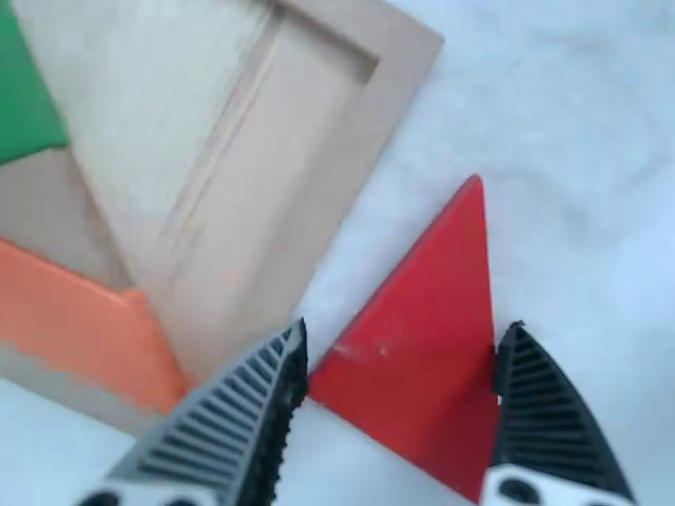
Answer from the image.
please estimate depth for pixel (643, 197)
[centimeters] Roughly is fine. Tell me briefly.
12 cm.
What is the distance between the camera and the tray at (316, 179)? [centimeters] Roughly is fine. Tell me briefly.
That's 11 cm.
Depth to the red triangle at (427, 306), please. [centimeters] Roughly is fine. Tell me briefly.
Roughly 12 cm from the viewpoint.
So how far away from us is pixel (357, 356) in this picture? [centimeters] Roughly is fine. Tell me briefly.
12 cm or so.
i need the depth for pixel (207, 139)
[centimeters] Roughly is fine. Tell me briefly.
Pixel (207, 139) sits about 11 cm away.
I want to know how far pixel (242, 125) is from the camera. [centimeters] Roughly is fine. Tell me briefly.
Around 11 cm.
